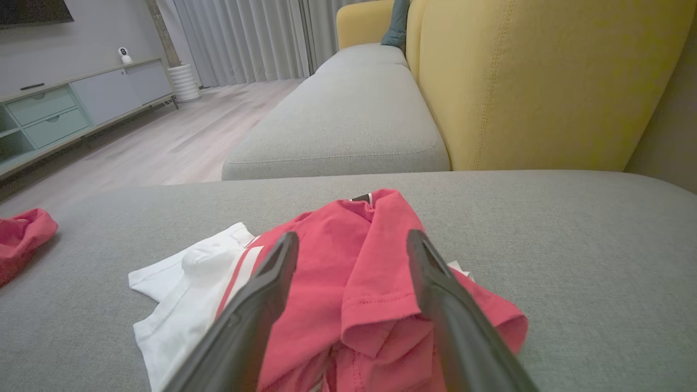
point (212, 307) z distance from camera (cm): 19.2
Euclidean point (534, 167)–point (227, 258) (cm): 54.2
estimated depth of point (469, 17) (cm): 50.0
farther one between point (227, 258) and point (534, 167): point (534, 167)
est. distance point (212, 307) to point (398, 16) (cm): 238.3
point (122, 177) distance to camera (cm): 151.6
